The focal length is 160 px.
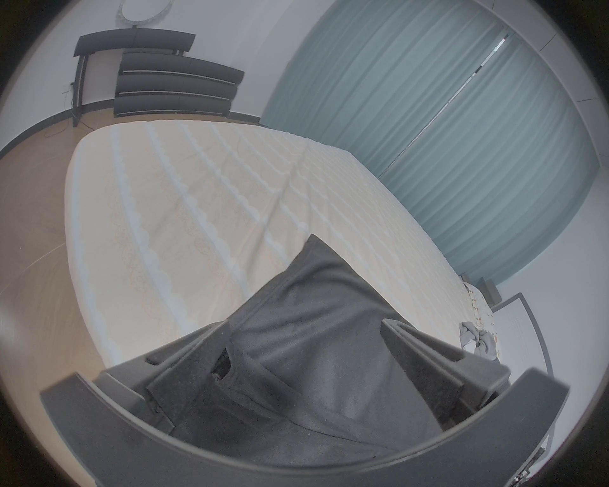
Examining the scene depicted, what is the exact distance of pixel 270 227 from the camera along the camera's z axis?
0.818 ft

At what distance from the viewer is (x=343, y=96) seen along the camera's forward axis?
124.7 cm

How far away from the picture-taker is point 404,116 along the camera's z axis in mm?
1065

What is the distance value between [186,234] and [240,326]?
0.121 meters

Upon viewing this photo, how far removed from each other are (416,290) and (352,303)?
0.309 meters

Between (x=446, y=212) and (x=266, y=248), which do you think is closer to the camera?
(x=266, y=248)

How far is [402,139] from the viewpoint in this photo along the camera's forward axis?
1157 mm

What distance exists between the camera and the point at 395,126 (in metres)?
1.141

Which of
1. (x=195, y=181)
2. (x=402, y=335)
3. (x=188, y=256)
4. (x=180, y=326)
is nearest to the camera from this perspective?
(x=402, y=335)

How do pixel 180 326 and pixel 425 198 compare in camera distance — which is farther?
pixel 425 198

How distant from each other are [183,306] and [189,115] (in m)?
1.922

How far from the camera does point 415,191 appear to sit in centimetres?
126.4

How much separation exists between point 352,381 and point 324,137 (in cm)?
187.6

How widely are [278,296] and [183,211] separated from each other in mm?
162

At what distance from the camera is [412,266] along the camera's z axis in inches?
19.23

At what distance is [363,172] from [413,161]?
664 mm

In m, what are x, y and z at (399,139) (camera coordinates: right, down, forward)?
(0.853, -0.917, 1.171)

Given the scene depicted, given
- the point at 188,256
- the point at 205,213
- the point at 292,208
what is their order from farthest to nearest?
the point at 292,208 → the point at 205,213 → the point at 188,256

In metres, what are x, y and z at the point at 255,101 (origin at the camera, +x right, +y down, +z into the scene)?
(-0.567, -1.710, 1.551)

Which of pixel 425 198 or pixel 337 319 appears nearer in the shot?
pixel 337 319

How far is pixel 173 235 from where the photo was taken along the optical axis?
157 mm

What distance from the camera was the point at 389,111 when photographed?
1.109 meters

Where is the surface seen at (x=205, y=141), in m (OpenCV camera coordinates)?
(-0.212, -0.223, 0.290)
